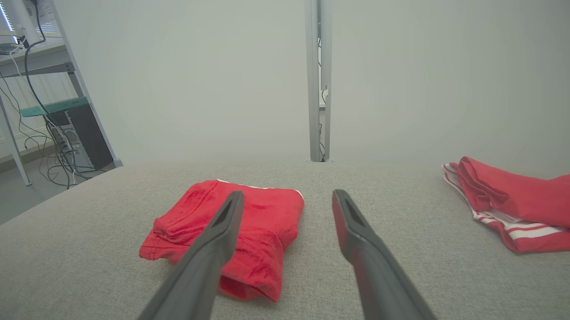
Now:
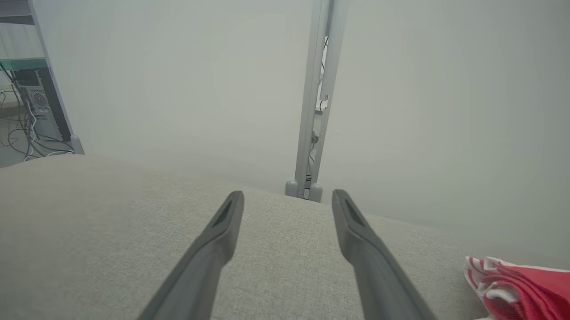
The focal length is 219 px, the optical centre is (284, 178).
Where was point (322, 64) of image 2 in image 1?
[319, 63]
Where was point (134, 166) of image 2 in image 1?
[192, 161]
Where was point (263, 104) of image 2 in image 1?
[276, 102]
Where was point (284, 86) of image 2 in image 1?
[291, 84]
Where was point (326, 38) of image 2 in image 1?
[318, 40]
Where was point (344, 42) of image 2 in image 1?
[333, 42]
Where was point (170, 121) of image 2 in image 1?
[200, 130]
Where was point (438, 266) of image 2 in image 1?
[425, 177]
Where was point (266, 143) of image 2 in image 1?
[283, 133]
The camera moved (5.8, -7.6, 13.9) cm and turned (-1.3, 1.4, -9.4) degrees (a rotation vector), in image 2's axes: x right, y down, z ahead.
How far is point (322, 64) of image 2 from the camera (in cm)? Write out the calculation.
Match in image 1: (319, 63)
Lens distortion: small
Corrected for the turn = (319, 63) rotated by (1.3, -1.4, 9.4) degrees = (333, 64)
Parallax in x = 333 - 322 = 11 px
Pixels from centre = 333 - 284 = 49 px
Depth = (focal length × move right - pixels from centre × move ahead) / parallax = (219 × 5.8 - 49 × 13.9) / 11 = (1270.2 - 681.1) / 11 = 589.1 / 11 = 53.6 cm
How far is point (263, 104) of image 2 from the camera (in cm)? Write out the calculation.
Match in image 1: (276, 102)
Lens distortion: small
Corrected for the turn = (276, 102) rotated by (1.3, -1.4, 9.4) degrees = (284, 96)
Parallax in x = 284 - 263 = 21 px
Pixels from centre = 284 - 284 = 0 px
Depth = (focal length × move right - pixels from centre × move ahead) / parallax = (219 × 5.8 - 0 × 13.9) / 21 = (1270.2 - 0) / 21 = 1270.2 / 21 = 60.5 cm
